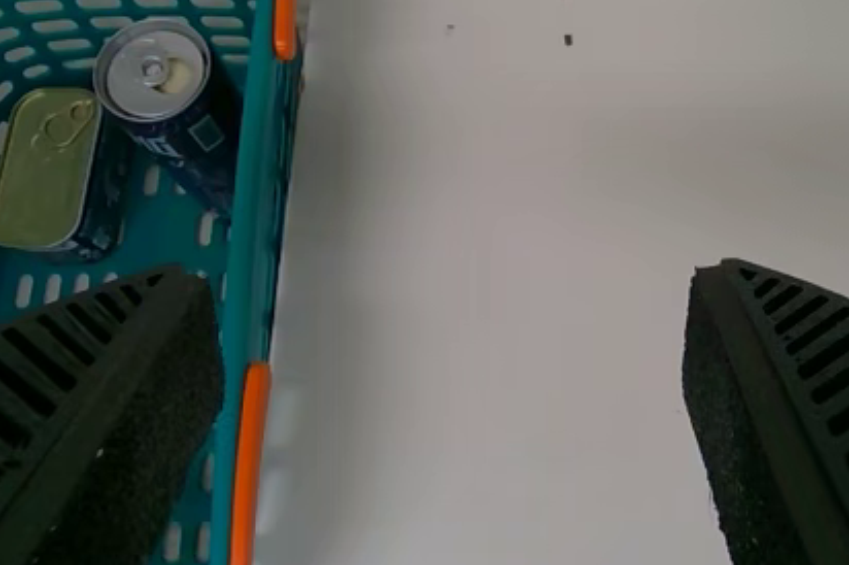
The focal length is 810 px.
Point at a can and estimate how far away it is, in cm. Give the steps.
Pixel: (161, 81)
Opposite edges: (147, 149), (223, 73)
Span in the image = √((223 − 147)² + (149 − 73)²) = 107 px
Actual span ≈ 5.1 cm
Distance from the camera = focal length × actual span / span in the image = 810 × 5.1 / 107 = 38.6 cm
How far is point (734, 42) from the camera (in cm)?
39.3
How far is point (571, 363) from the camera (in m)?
0.341
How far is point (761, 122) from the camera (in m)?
0.378
